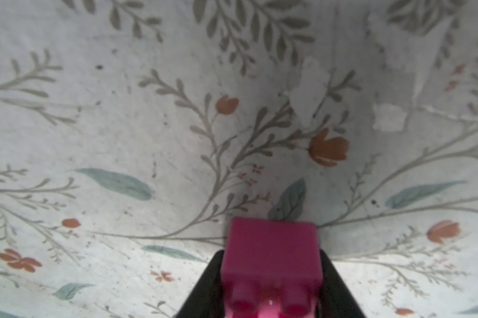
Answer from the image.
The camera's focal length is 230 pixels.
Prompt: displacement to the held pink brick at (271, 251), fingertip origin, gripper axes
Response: 0 cm left, 2 cm up, 1 cm back

